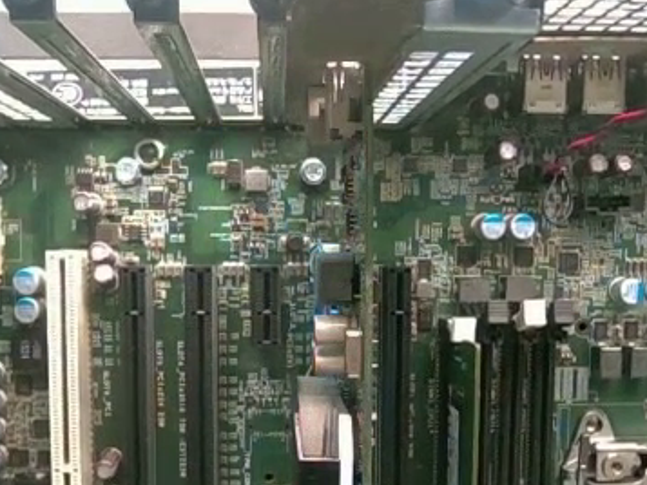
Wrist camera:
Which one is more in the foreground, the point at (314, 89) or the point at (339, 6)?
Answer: the point at (339, 6)
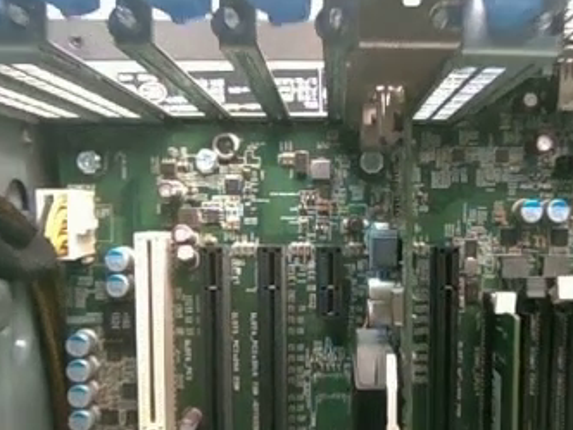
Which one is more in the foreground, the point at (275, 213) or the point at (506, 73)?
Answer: the point at (506, 73)
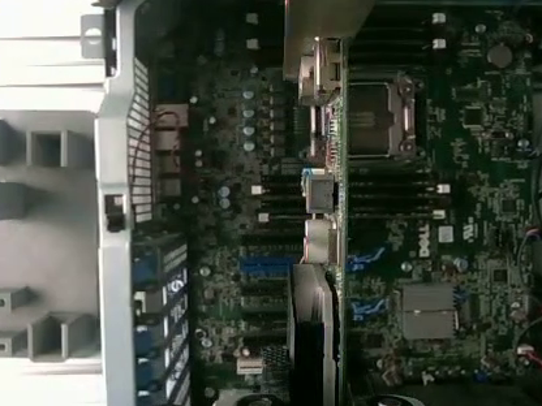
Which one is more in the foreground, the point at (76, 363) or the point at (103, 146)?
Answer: the point at (103, 146)
